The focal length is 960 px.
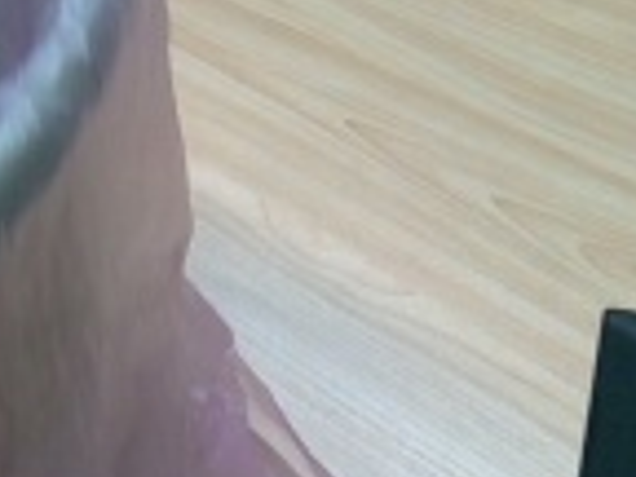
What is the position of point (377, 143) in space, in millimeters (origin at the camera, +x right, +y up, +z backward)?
(24, 41, -431)

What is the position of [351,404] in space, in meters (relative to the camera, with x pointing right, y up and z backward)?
(0.010, -0.057, -0.338)

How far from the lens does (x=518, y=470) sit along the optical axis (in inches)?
12.68

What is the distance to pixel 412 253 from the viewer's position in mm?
386

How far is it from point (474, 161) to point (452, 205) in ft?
0.092

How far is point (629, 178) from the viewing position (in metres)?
0.416

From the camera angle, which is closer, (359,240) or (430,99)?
(359,240)

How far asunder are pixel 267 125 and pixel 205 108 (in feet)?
0.106

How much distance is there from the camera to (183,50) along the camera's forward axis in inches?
18.91

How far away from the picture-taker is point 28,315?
0.151m

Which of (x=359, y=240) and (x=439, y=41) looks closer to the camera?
(x=359, y=240)

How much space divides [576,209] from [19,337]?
293 millimetres

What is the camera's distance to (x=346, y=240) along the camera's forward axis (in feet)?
1.282

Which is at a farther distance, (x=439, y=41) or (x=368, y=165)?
(x=439, y=41)

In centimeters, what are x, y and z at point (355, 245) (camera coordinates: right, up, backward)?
(1.3, -0.3, -39.0)

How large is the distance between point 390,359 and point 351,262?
0.159 ft

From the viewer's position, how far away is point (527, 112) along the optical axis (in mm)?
445

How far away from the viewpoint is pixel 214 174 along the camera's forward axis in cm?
41.8

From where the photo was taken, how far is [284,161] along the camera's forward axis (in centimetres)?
42.4

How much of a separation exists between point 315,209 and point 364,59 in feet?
0.334
